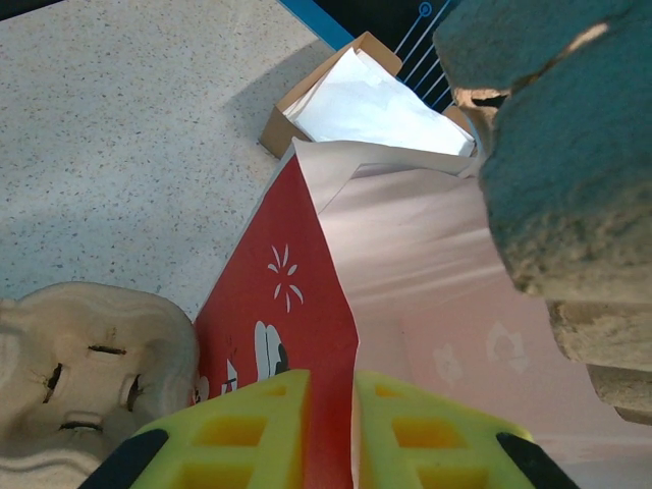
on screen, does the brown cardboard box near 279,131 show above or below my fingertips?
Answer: Above
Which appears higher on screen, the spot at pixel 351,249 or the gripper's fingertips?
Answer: The spot at pixel 351,249
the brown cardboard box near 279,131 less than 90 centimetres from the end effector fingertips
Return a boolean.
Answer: True
